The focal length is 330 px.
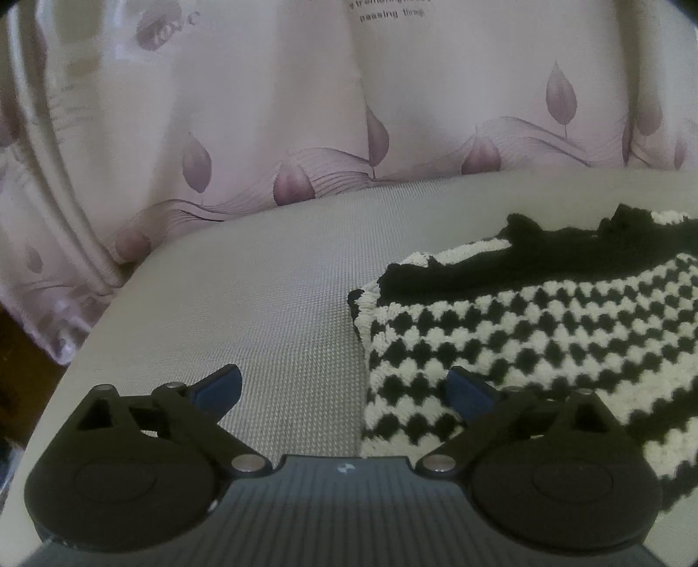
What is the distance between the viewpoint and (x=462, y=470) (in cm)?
5.9

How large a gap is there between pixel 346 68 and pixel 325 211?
176 mm

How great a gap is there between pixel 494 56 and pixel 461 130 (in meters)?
0.109

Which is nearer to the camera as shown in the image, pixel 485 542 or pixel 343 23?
pixel 485 542

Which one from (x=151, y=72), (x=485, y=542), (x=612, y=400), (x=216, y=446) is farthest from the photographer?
(x=151, y=72)

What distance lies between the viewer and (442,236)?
0.939 ft

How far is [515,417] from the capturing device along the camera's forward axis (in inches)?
2.91

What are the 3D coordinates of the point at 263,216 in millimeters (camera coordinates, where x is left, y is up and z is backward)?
(109, 101, -414)

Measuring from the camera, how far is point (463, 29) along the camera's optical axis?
0.847 feet

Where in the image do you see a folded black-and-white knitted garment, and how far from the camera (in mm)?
(545, 322), 147 mm

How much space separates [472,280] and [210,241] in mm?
340

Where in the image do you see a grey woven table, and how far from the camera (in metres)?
(262, 296), 0.281 metres

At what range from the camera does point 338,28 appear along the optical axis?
0.906 ft

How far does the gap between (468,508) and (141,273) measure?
0.477 meters

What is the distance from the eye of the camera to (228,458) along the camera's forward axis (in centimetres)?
6.2

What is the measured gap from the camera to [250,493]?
52mm

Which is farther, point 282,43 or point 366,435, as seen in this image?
point 282,43

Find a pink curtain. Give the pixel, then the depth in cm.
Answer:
(305, 109), 34.7 cm

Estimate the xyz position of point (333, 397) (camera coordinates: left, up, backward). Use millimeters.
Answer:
(7, -60, -179)

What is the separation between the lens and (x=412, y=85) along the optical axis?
1.005 ft
